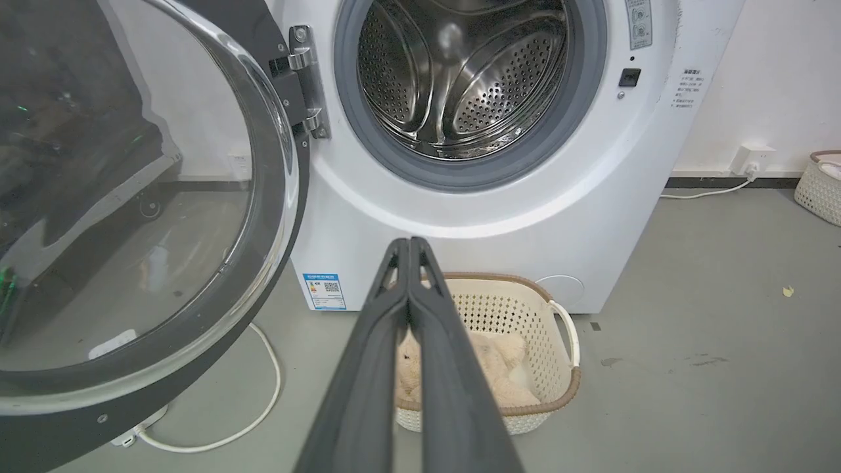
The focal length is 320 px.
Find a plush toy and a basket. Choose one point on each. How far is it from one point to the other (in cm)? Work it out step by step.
Plush toy: at (500, 350), depth ≈ 55.2 cm
Basket: at (506, 306), depth ≈ 60.5 cm
Difference across the image ≈ 6.8 cm
Depth difference = 60.5 - 55.2 = 5.3 cm
Total distance = √(difference across the image² + depth difference²) = √(6.8² + 5.3²) = 8.6 cm
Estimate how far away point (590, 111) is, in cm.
42.6
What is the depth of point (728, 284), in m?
0.736
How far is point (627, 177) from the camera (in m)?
0.458
